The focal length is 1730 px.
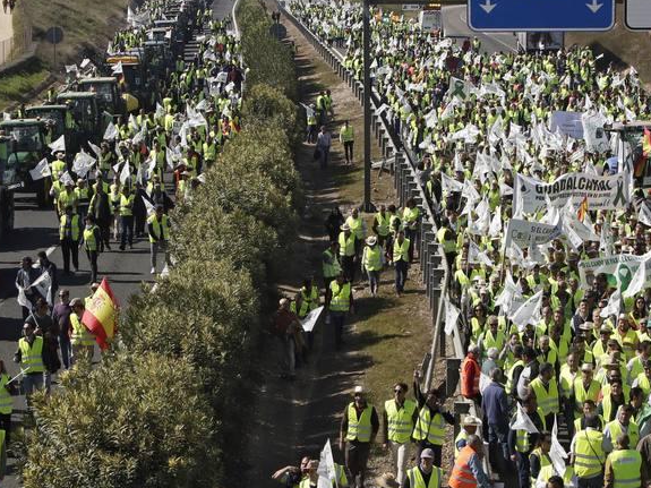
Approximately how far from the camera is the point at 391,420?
18226mm

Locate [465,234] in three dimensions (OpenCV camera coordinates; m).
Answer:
(2.30, -0.15, 28.28)

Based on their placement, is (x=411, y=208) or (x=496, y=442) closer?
(x=496, y=442)

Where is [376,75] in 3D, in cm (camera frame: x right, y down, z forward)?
(190, -630, 6452)

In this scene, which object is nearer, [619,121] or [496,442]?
[496,442]

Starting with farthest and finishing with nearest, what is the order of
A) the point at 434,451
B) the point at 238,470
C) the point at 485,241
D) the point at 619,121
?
the point at 619,121
the point at 485,241
the point at 238,470
the point at 434,451

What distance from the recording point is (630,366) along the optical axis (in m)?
18.3

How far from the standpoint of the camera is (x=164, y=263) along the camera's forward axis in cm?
3227

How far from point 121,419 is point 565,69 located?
133 feet

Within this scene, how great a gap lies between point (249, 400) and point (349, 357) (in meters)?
4.11

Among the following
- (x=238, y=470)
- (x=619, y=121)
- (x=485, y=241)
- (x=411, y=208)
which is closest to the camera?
(x=238, y=470)

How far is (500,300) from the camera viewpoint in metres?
21.5

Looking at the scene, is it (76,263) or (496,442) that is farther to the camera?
(76,263)

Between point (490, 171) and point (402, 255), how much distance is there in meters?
2.35

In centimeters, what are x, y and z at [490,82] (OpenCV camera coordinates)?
(490, -480, 5126)

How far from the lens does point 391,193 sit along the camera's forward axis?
45312 millimetres

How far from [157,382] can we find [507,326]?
15.2 ft

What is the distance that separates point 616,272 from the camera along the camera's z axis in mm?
22900

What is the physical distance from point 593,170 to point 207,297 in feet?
28.6

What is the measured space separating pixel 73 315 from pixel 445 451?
6.65 m

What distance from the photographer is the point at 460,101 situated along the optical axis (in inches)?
1742

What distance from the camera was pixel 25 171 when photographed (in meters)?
42.7

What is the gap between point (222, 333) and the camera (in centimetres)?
2291
